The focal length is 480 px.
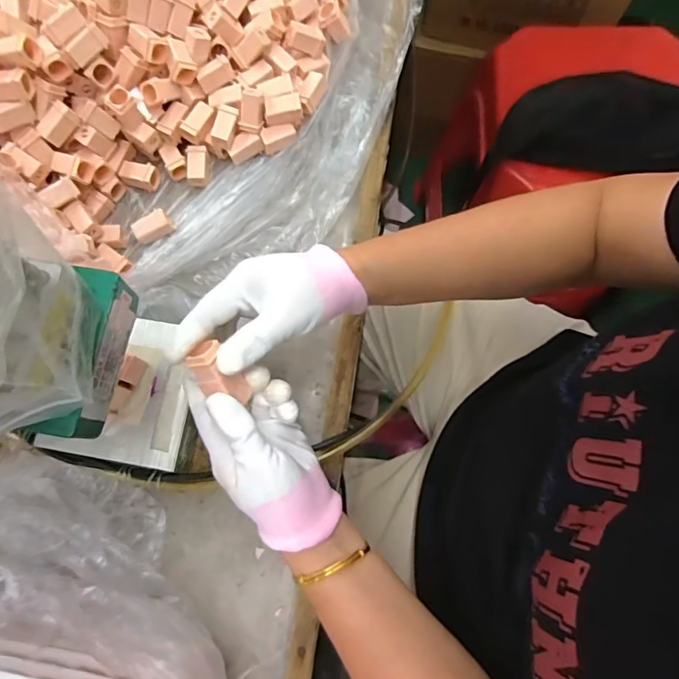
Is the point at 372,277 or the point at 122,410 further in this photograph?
the point at 122,410

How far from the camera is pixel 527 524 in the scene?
0.999ft

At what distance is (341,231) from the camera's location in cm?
48.7

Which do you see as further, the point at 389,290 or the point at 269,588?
the point at 269,588

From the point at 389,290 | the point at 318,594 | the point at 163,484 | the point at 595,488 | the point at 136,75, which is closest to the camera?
the point at 595,488

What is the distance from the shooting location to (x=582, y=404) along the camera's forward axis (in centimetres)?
29.2

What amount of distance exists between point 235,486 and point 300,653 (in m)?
0.16

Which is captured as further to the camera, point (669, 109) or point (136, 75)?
point (669, 109)

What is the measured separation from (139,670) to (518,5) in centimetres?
102.8

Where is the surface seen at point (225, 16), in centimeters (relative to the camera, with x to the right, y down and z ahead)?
(-11.4, -31.6, 47.5)

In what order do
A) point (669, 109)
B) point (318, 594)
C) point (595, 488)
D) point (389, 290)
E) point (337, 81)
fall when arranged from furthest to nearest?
point (669, 109)
point (337, 81)
point (389, 290)
point (318, 594)
point (595, 488)

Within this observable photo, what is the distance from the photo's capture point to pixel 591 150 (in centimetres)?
67.1

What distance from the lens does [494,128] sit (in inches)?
30.03

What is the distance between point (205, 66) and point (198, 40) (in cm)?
2.5

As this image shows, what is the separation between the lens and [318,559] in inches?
12.71

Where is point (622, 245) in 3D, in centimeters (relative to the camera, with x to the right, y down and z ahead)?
(19.4, -6.4, 34.6)

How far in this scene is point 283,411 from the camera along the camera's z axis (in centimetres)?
34.4

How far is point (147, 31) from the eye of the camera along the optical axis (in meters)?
0.45

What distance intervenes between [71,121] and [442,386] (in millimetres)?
452

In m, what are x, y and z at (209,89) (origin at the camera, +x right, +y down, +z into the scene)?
(-0.131, -0.247, 0.477)

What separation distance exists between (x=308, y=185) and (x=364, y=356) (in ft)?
0.75

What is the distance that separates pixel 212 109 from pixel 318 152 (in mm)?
113

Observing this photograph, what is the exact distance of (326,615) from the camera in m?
0.31
